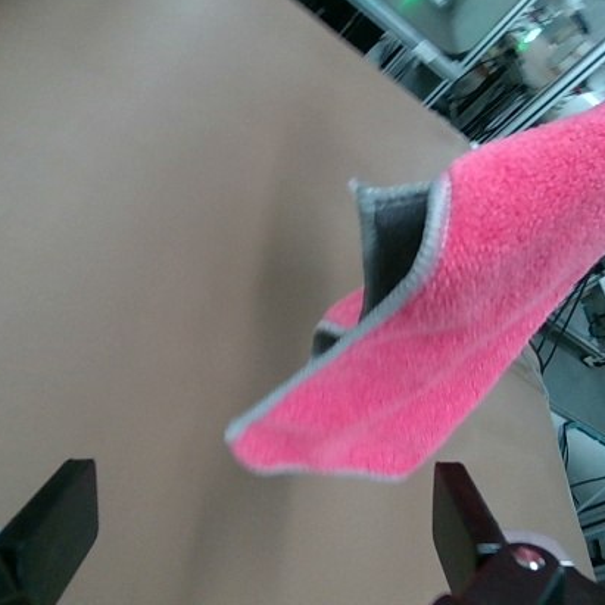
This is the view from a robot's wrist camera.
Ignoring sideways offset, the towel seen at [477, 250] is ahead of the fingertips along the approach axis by 6 centimeters.
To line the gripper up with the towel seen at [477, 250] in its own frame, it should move 8 centimeters to the right and 6 centimeters up.
